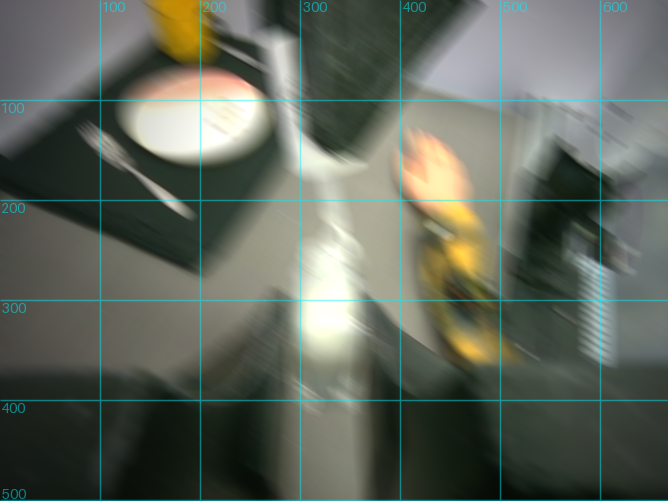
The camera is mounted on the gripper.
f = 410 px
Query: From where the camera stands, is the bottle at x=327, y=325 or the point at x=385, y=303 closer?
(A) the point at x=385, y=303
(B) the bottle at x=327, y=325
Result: B
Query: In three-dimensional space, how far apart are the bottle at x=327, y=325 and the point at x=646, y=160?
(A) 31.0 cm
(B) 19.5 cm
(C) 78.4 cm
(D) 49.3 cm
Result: C
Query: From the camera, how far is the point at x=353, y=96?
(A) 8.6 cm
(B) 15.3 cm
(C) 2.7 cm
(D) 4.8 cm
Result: A
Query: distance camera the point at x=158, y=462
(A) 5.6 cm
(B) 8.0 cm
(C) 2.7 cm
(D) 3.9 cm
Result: D
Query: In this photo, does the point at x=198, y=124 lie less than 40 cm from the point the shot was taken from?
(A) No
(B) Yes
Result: A
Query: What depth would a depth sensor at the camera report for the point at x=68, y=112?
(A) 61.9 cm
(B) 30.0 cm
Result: A
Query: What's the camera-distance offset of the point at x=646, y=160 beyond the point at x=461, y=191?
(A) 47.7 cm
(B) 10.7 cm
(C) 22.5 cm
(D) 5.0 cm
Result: B
